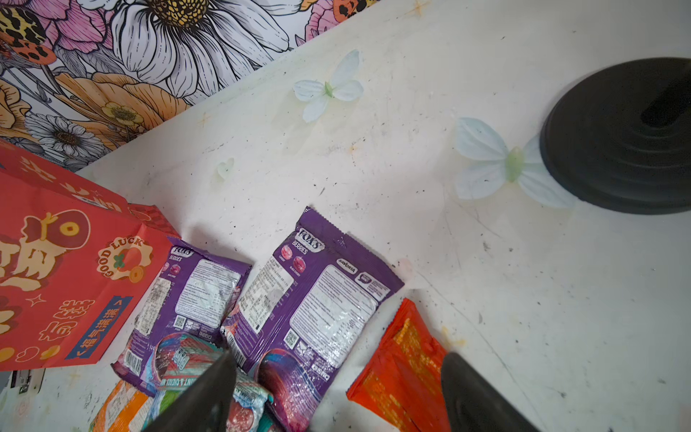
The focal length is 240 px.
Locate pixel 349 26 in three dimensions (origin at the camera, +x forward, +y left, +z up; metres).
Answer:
(0.354, -0.016, 0.276)

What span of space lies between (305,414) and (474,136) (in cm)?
27.8

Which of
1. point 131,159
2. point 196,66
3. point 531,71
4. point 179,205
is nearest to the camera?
point 531,71

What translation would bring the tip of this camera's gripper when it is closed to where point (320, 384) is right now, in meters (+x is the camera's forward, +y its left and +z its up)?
(0.105, 0.014, -0.069)

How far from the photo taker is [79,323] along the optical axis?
29.3 centimetres

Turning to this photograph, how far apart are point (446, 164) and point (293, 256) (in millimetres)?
174

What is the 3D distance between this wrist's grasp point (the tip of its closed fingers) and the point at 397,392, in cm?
9.2

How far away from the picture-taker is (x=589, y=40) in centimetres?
21.7

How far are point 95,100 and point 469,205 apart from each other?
0.66 meters

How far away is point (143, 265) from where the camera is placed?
1.074 feet

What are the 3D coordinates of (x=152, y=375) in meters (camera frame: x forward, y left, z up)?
(0.258, 0.199, -0.145)

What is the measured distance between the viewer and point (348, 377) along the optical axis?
21.5 centimetres

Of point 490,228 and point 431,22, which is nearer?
point 490,228

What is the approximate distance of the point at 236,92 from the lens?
42.3cm

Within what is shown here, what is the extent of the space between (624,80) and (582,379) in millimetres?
205

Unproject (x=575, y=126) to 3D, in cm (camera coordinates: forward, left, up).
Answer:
(18.8, -18.4, 7.5)

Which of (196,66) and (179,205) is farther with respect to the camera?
(196,66)

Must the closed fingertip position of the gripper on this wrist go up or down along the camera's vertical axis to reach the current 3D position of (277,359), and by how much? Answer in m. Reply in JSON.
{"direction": "down", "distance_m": 0.056}

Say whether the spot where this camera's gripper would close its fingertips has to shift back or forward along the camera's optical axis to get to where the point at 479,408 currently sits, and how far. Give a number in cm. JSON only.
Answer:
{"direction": "back", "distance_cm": 2.6}

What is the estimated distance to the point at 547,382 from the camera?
16.4 cm

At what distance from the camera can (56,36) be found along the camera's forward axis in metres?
0.36

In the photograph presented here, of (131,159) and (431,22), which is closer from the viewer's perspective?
(431,22)

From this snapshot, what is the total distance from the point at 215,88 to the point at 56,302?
386 mm

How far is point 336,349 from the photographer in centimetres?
20.0

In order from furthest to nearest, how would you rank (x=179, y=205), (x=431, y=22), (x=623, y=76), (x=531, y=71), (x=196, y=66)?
(x=196, y=66)
(x=179, y=205)
(x=431, y=22)
(x=531, y=71)
(x=623, y=76)

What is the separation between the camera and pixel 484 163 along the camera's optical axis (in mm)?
222

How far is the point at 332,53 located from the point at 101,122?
0.51m
